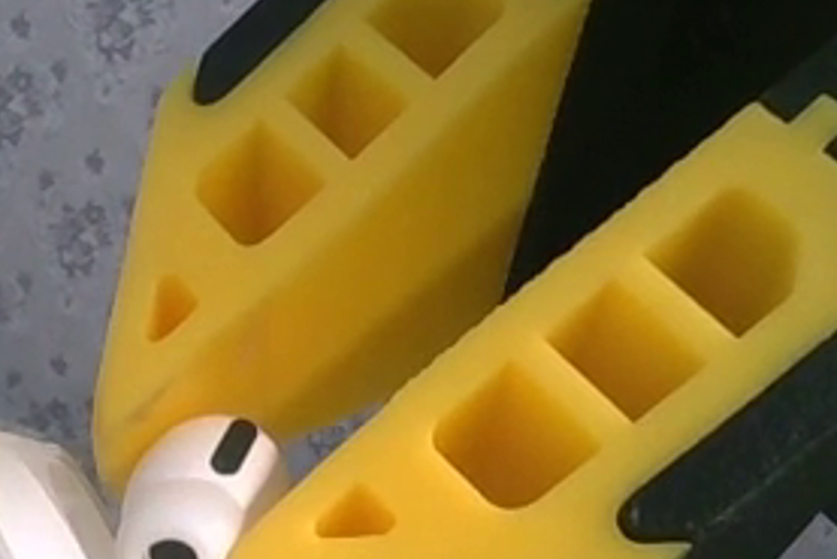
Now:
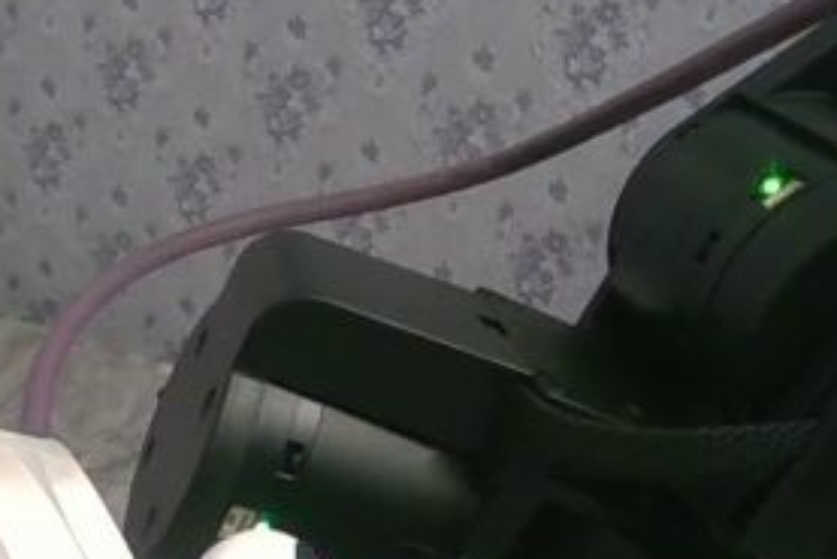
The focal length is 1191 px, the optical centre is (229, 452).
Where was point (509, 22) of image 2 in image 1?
hidden
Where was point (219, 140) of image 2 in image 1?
out of view
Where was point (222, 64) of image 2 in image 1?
out of view
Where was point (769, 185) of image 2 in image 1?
moved
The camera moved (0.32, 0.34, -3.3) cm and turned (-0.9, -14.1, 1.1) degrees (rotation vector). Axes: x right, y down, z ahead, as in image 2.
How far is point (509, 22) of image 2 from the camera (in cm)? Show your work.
In image 1: hidden, so can't triangulate
Estimated depth ≈ 66.0 cm
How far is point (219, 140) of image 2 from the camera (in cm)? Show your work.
In image 1: out of view, so can't triangulate
Estimated depth ≈ 76.7 cm
